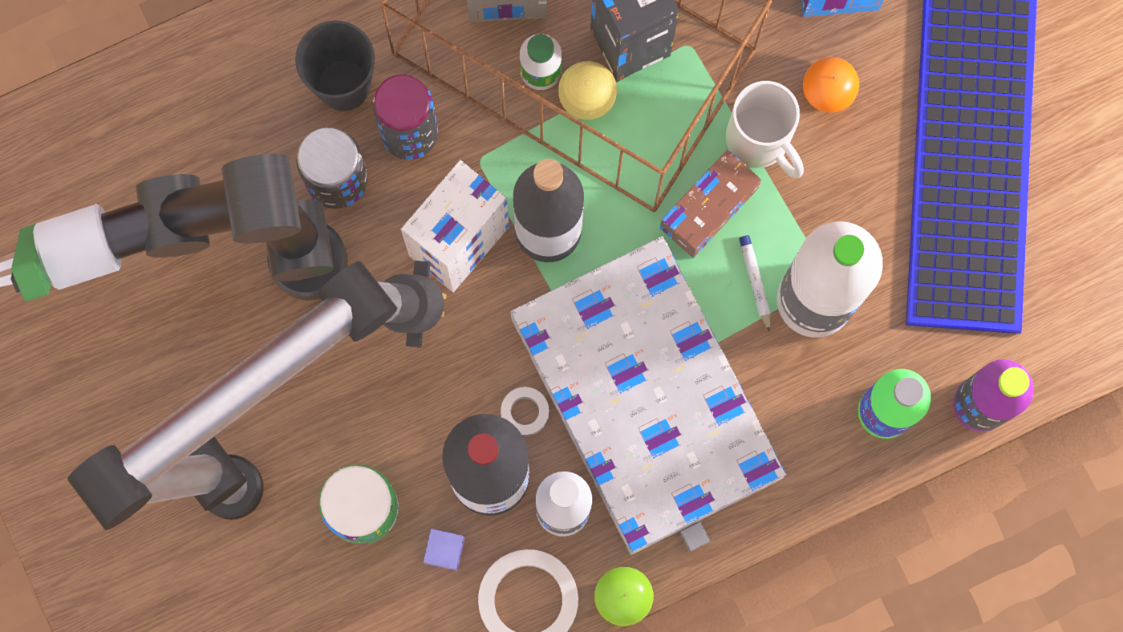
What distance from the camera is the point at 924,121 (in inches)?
107.95

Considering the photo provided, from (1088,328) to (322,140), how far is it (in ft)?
2.92

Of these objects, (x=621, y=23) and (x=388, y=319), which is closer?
(x=388, y=319)

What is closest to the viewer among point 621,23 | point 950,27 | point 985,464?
point 621,23

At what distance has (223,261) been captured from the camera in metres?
2.73

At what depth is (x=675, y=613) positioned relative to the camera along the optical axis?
3342mm

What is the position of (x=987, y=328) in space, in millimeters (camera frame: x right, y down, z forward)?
(482, 14, 2705)

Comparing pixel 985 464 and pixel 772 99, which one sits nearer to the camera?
pixel 772 99

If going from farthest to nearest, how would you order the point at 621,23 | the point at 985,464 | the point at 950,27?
the point at 985,464 > the point at 950,27 > the point at 621,23

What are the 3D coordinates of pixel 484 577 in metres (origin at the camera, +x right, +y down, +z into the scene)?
(-0.086, 0.290, 2.647)

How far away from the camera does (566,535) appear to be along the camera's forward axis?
2.67 metres

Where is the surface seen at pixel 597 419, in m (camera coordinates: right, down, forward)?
(0.040, 0.115, 2.639)

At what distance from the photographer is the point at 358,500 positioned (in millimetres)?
2584

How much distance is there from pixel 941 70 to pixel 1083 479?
863mm

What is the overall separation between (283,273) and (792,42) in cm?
65.8

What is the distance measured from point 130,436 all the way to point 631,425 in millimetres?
566

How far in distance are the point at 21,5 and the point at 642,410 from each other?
132.9cm

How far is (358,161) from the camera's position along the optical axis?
2640mm

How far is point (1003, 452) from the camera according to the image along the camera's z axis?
3.38 meters

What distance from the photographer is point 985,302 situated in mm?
2706

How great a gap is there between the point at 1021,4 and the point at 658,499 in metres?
0.72

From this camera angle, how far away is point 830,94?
2.71 metres
